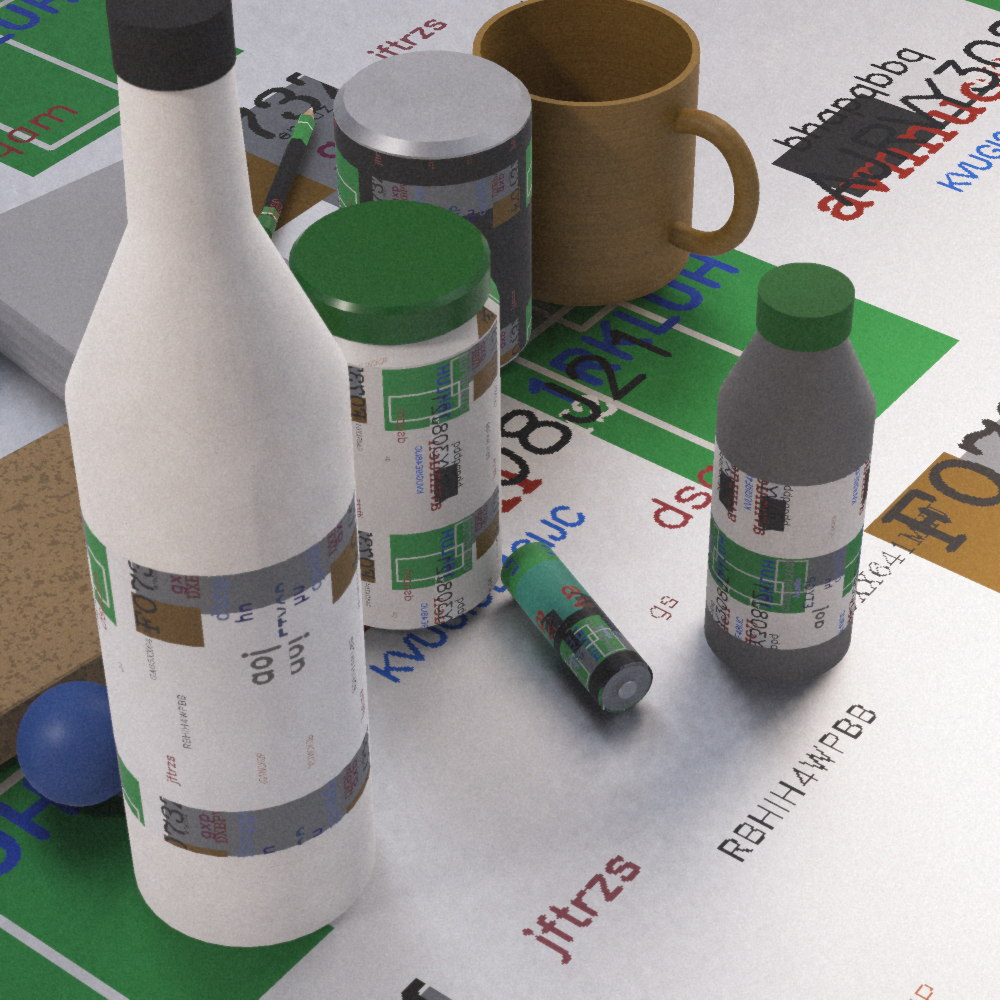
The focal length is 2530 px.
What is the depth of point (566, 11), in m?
1.038
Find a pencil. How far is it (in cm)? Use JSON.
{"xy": [286, 172], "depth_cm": 109.1}
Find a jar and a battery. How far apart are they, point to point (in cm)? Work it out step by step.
Jar: at (415, 400), depth ≈ 80.8 cm
Battery: at (576, 627), depth ≈ 84.9 cm
Difference in the image plane ≈ 9.1 cm
Depth difference = 84.9 - 80.8 = 4.1 cm
Total distance = sqrt(difference in the image plane^2 + depth difference^2) = sqrt(9.1^2 + 4.1^2) = 10.0 cm
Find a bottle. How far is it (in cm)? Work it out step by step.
Pixel: (220, 519)
Edges: (77, 479), (353, 463)
Size in pixels = sqrt((353 - 77)^2 + (479 - 463)^2) = 276 px
Actual size ≈ 7.4 cm
Depth = focal length * actual size / size in pixels = 2530 * 7.4 / 276 = 67.8 cm
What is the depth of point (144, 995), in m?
0.755
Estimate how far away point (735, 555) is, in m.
0.831
